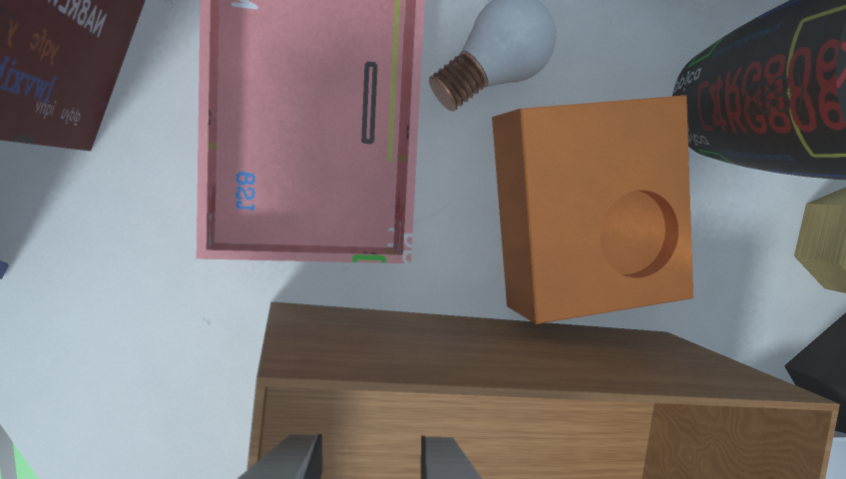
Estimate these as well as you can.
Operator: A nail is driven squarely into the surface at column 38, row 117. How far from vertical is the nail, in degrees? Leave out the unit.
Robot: 90
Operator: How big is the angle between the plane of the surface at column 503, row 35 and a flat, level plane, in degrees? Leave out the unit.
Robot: 34
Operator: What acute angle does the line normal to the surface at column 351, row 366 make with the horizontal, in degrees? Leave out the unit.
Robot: 0
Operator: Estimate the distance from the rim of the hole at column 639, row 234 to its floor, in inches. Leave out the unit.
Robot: 0.3
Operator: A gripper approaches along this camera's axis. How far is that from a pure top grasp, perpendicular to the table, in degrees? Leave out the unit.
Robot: 14
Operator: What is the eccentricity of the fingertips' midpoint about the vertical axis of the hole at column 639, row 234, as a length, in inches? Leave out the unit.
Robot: 4.2
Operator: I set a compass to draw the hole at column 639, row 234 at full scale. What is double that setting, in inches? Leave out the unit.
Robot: 1.2
